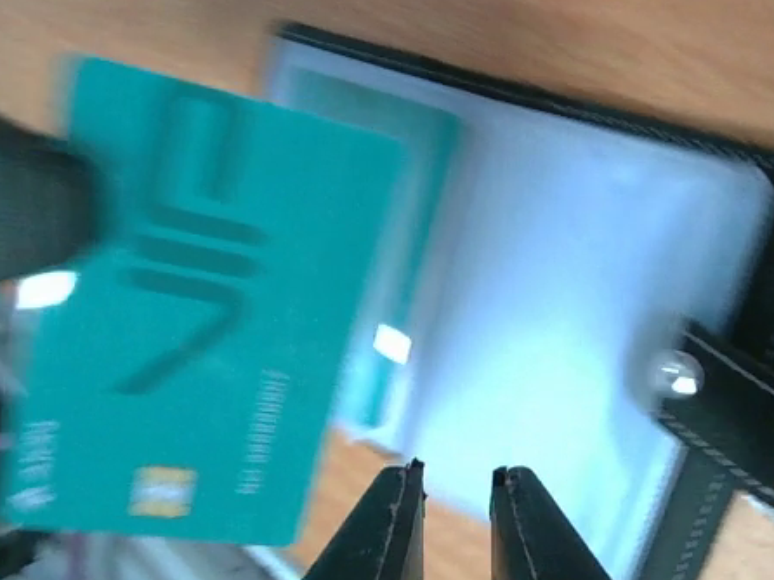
> Does the teal credit card at 184,370 measure wider than 9 cm across?
no
> Work out how far the teal credit card at 184,370 is from the camera's viewpoint. [centimeters] Leave out the unit.
12.0
> Give me the direct distance from the card holder at 755,429 to the teal credit card at 184,370. [centimeters] Leave out the unit.
10.2
